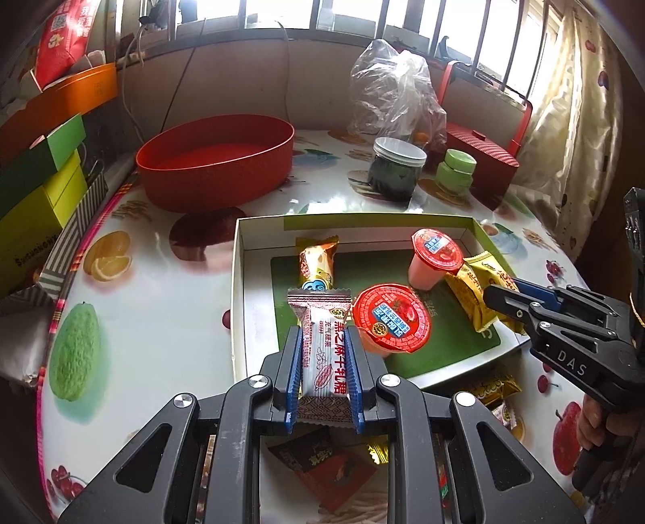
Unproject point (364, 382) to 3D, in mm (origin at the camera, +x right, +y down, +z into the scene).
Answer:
(15, 37, 76)

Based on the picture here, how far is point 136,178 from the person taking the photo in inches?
11.27

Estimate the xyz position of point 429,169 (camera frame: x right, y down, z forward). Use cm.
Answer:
(19.4, -18.0, 38.4)

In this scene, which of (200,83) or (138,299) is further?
(200,83)

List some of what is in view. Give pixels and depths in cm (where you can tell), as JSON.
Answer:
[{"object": "white-and-red candy bar", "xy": [322, 343], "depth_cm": 11.0}, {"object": "orange wrapped bar", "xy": [318, 262], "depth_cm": 18.0}, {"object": "table", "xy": [161, 343], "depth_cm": 14.6}, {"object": "gold packet", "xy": [471, 294], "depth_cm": 18.1}, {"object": "open box", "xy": [238, 282]}]

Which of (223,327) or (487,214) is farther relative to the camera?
(487,214)

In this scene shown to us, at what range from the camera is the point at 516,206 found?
0.371 metres

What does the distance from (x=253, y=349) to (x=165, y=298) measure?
8.6 cm

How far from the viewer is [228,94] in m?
0.368

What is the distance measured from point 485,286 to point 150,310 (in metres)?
0.266

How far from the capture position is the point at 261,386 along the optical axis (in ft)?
0.244

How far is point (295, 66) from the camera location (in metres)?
0.355

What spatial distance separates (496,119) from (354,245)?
0.692 metres

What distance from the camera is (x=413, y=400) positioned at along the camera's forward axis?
0.066 metres

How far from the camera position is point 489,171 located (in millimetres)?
350

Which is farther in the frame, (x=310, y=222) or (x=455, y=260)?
(x=310, y=222)

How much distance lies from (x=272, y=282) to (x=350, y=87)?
1.203 feet

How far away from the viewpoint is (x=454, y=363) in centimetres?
16.0
